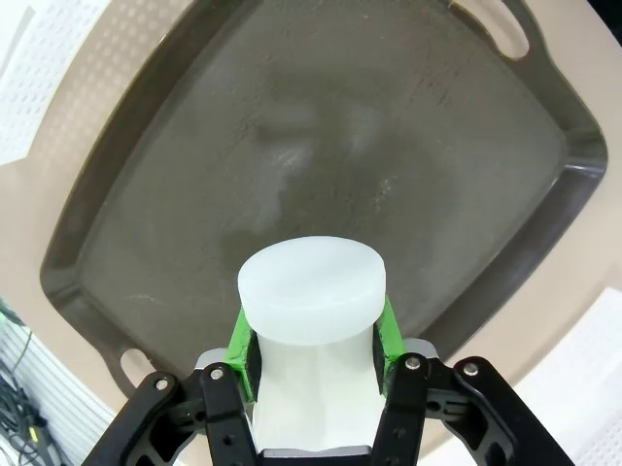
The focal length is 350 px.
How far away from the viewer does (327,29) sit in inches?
7.80

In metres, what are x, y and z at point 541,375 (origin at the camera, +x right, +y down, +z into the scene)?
(0.212, 0.123, 0.260)

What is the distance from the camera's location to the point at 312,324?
4.38 inches

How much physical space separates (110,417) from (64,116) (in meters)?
0.511

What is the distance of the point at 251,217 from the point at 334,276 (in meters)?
0.125

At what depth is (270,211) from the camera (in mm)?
233

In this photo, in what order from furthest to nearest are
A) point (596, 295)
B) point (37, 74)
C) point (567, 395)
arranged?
point (567, 395) > point (596, 295) > point (37, 74)

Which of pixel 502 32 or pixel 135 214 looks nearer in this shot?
pixel 502 32

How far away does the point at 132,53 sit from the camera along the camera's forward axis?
0.209m

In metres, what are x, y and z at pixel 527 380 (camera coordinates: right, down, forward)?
(0.196, 0.126, 0.262)

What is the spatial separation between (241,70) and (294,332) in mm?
175

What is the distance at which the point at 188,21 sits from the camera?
0.178 m

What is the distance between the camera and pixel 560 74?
0.171 meters

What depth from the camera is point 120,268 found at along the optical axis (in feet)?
0.829

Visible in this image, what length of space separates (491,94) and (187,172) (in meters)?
0.214

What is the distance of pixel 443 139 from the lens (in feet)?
0.699

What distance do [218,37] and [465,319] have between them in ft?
0.850

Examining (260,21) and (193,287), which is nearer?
(260,21)

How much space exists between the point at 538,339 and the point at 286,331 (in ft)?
0.827

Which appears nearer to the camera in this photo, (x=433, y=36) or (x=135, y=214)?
(x=433, y=36)

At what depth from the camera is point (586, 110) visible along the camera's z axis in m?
0.176

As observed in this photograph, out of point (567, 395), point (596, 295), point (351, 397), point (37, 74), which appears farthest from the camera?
point (567, 395)

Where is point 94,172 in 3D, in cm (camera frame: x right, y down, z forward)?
(-15.1, -4.9, 21.1)
